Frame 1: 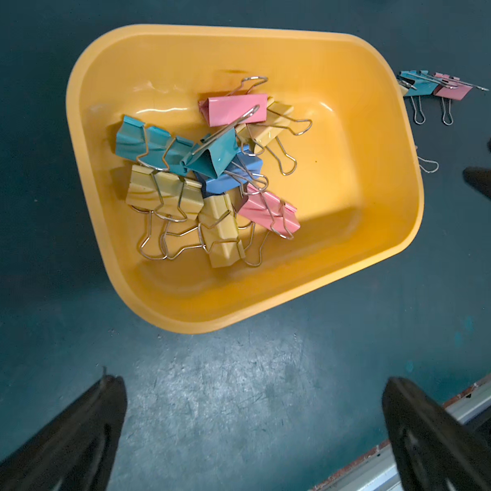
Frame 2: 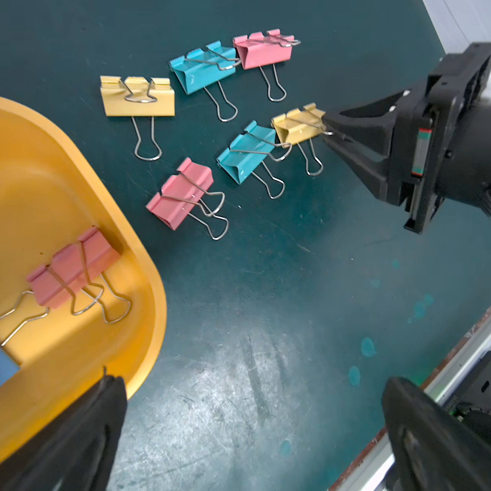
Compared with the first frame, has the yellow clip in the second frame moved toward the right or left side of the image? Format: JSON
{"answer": "left"}

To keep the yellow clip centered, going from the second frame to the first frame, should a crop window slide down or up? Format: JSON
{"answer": "down"}

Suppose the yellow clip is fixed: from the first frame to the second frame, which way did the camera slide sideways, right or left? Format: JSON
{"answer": "right"}

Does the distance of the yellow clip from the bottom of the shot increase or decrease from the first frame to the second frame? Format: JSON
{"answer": "increase"}

